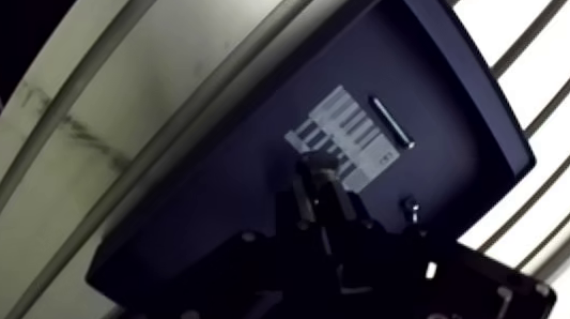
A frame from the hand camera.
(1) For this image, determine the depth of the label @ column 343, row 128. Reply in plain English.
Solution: In this image, the depth of the label @ column 343, row 128 is roughly 189 mm.
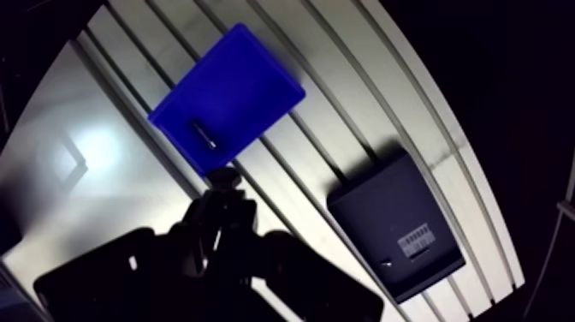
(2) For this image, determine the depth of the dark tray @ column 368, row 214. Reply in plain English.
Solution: In this image, the depth of the dark tray @ column 368, row 214 is roughly 436 mm.
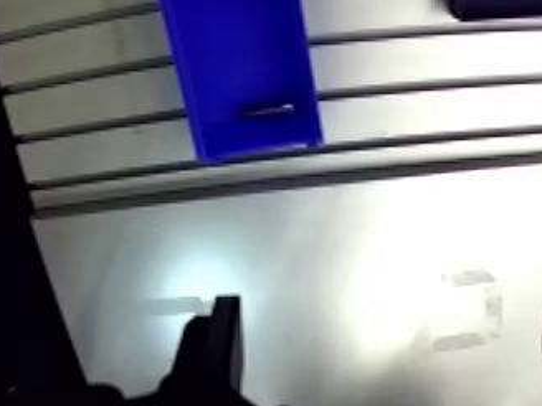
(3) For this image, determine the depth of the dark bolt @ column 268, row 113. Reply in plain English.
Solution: In this image, the depth of the dark bolt @ column 268, row 113 is roughly 556 mm.
